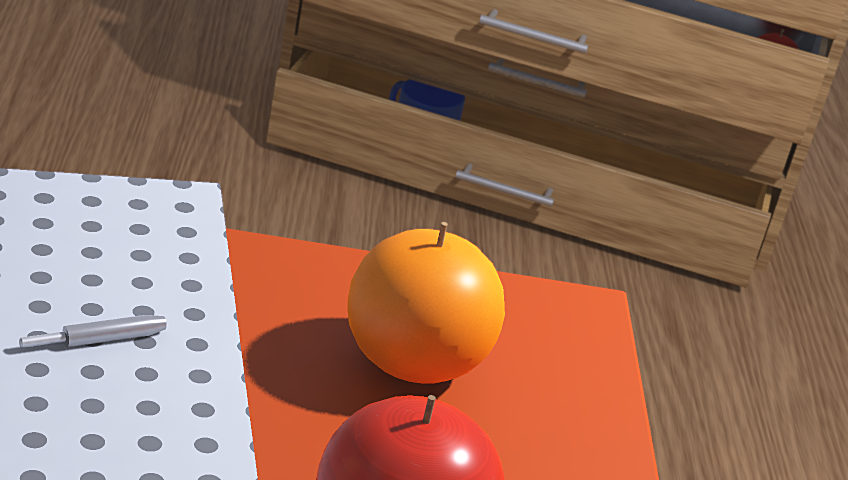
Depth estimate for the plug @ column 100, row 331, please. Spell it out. Sixty-four centimetres
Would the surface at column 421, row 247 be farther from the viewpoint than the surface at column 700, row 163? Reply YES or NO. NO
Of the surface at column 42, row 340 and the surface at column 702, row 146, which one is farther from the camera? The surface at column 702, row 146
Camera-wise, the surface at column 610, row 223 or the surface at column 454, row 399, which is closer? The surface at column 454, row 399
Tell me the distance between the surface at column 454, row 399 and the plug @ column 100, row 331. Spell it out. Fourteen centimetres
